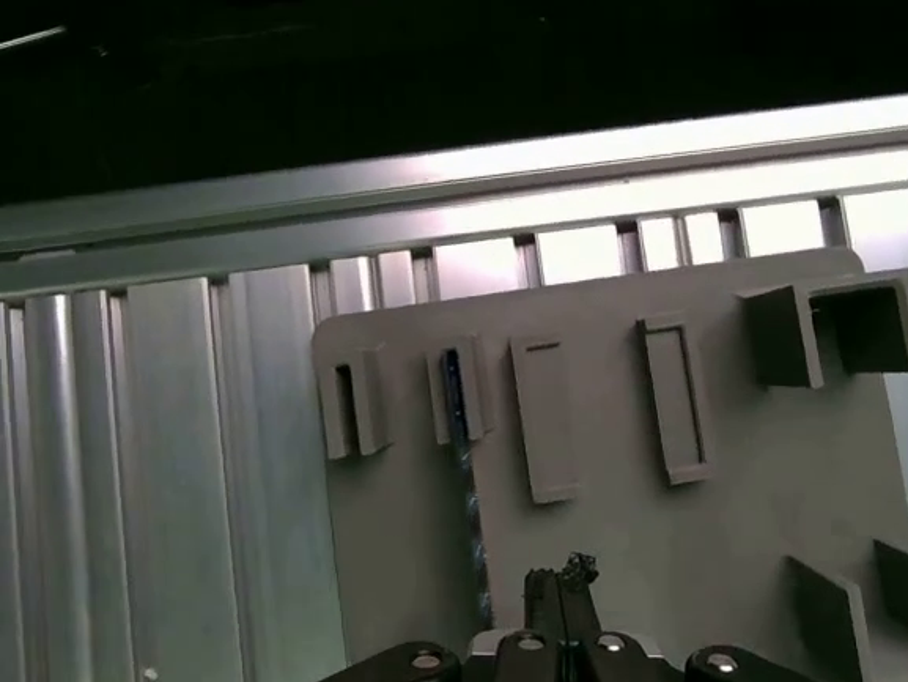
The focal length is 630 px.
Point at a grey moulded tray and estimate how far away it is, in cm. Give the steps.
Location: (680, 426)
Opposite edges: (337, 540), (899, 466)
Apparent size = √((899 − 337)² + (540 − 466)²) = 567 px
Physical size ≈ 20.7 cm
Distance from the camera = focal length × physical size / apparent size = 630 × 20.7 / 567 = 23.0 cm
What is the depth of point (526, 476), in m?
0.225
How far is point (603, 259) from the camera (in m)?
0.236
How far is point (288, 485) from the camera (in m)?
0.229
